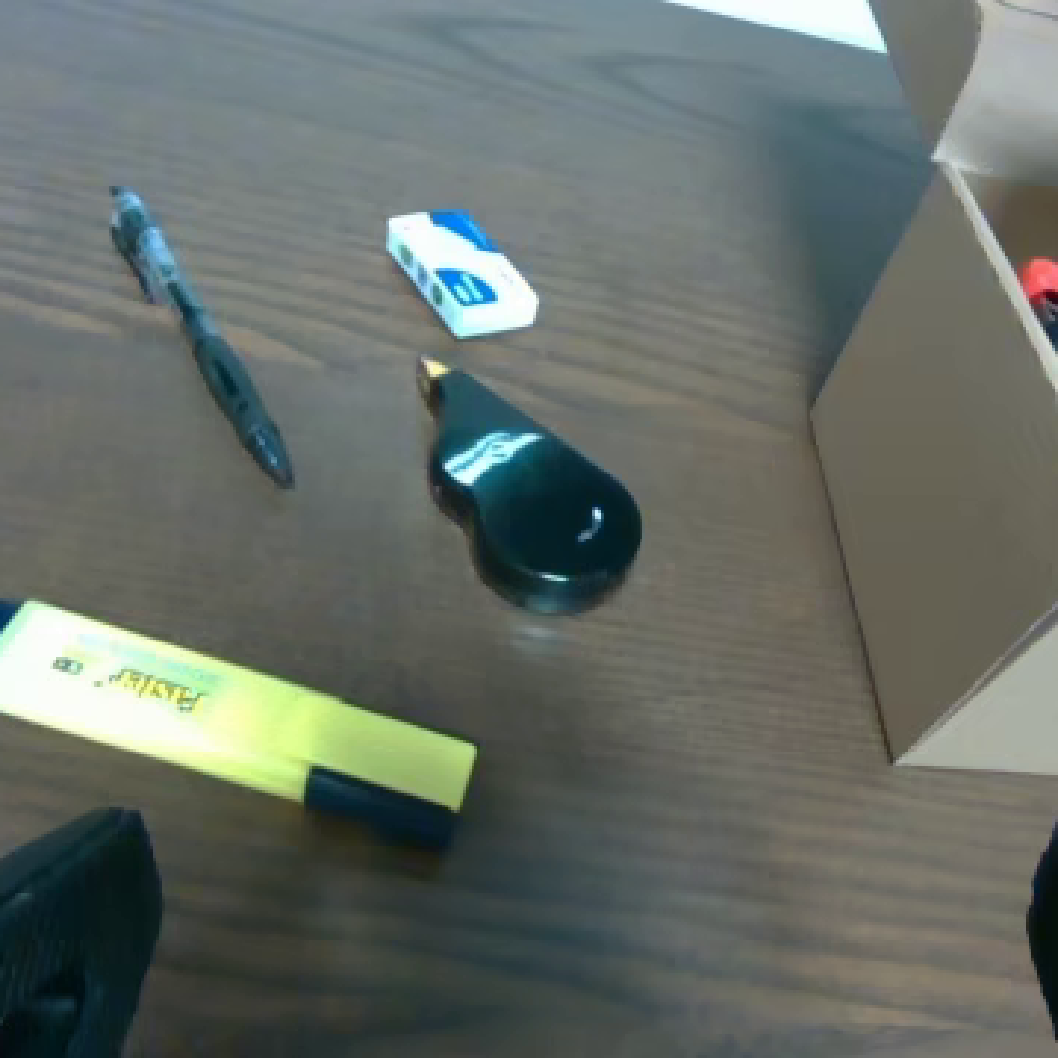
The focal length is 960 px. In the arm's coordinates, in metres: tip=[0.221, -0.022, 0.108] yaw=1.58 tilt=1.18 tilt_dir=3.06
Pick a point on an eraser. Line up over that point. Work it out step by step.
Eraser: at (467, 278)
Spot straight below the gripper: below the picture
Error right in the picture ≈ -0.021 m
Error up in the picture ≈ 0.233 m
Picture right, in the arm's axes = (cos(yaw), sin(yaw)) = (cos(1.58), sin(1.58)) = (-0.009, 1.000)
Picture up, in the arm's axes = (-sin(yaw), cos(yaw)) = (-1.000, -0.009)
Move = error right × picture right + error up × picture up = -0.021 × (-0.009, 1.000) + 0.233 × (-1.000, -0.009) = (-0.233, -0.023) m
Target = tip + move = (0.221, -0.022) + (-0.233, -0.023) = (-0.012, -0.045) m
Distance to move = √((-0.233)² + (-0.023)²) = 0.234 m
Lined up before moving (within 0.02 m)? 0.234 ≥ 0.02, so no
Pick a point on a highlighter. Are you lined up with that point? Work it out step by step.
Highlighter: at (45, 664)
Spot straight below the gripper: below the picture
Error right in the picture ≈ -0.097 m
Error up in the picture ≈ 0.075 m
Picture right, in the arm's axes = (cos(yaw), sin(yaw)) = (cos(1.58), sin(1.58)) = (-0.009, 1.000)
Picture up, in the arm's axes = (-sin(yaw), cos(yaw)) = (-1.000, -0.009)
Move = error right × picture right + error up × picture up = -0.097 × (-0.009, 1.000) + 0.075 × (-1.000, -0.009) = (-0.074, -0.098) m
Target = tip + move = (0.221, -0.022) + (-0.074, -0.098) = (0.147, -0.120) m
Distance to move = √((-0.074)² + (-0.098)²) = 0.123 m
Lined up (within 0.02 m)? 0.123 ≥ 0.02, so no
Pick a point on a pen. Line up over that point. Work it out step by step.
Pen: at (131, 228)
Spot straight below the gripper: below the picture
Error right in the picture ≈ -0.130 m
Error up in the picture ≈ 0.238 m
Picture right, in the arm's axes = (cos(yaw), sin(yaw)) = (cos(1.58), sin(1.58)) = (-0.009, 1.000)
Picture up, in the arm's axes = (-sin(yaw), cos(yaw)) = (-1.000, -0.009)
Move = error right × picture right + error up × picture up = -0.130 × (-0.009, 1.000) + 0.238 × (-1.000, -0.009) = (-0.237, -0.132) m
Target = tip + move = (0.221, -0.022) + (-0.237, -0.132) = (-0.016, -0.154) m
Distance to move = √((-0.237)² + (-0.132)²) = 0.271 m
Lined up before moving (within 0.02 m)? 0.271 ≥ 0.02, so no
